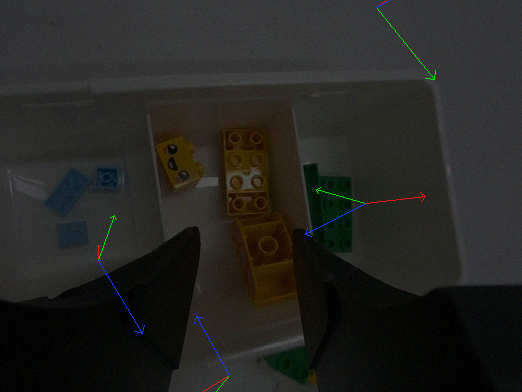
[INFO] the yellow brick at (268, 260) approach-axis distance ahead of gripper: 0.020 metres
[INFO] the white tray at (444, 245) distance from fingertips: 0.135 metres
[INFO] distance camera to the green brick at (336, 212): 0.262 metres
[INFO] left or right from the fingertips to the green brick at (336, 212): Right
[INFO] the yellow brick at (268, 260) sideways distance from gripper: 0.010 metres to the right
